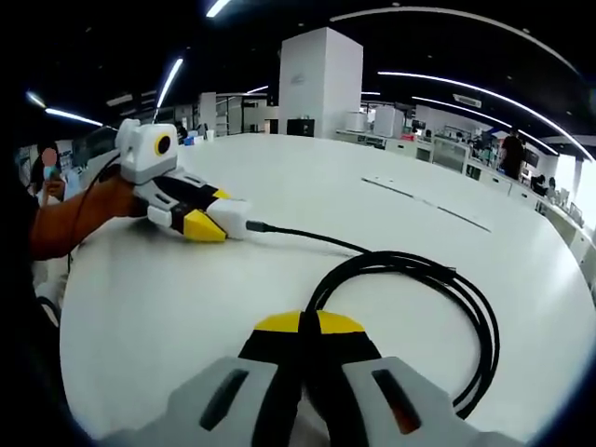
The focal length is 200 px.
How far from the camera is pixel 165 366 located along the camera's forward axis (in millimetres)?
81

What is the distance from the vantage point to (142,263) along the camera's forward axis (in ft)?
0.535

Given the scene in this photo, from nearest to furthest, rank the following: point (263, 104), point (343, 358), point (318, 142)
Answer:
point (343, 358), point (318, 142), point (263, 104)

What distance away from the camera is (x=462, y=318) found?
117 mm

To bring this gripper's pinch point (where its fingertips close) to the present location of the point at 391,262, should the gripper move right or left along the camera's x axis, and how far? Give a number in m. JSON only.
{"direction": "right", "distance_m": 0.067}

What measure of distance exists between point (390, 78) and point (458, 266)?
19.574 ft

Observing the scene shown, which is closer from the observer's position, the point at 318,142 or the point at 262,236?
the point at 262,236

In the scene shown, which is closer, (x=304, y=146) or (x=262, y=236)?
(x=262, y=236)

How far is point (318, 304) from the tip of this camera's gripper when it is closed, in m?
0.011

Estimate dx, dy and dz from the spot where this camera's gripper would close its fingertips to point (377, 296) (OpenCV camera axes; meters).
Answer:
(0.047, 0.000, 0.021)

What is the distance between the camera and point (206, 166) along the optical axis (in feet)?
1.725

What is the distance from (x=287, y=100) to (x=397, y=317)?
343.7 centimetres

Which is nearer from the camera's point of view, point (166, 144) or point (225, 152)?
point (166, 144)

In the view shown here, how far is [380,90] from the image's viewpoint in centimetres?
468.7

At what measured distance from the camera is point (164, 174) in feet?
0.665

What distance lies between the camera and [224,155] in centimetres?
68.4

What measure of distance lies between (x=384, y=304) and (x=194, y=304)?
0.152m

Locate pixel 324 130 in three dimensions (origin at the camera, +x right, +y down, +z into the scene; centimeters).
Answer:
(24.9, -139.4, 257.3)

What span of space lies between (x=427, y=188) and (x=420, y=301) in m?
0.365

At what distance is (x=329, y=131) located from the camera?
263.1cm

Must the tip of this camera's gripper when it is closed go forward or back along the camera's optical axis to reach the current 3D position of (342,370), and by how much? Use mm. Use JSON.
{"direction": "back", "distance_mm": 70}

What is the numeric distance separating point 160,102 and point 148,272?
23.411ft

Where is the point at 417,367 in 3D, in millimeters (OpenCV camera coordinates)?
(73, 92, 91)

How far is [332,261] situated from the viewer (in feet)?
0.614

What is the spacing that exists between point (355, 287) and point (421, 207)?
0.240m

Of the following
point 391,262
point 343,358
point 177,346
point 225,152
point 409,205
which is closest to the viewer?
point 343,358

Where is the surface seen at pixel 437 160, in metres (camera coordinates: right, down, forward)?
(1.408, -0.737, 1.716)
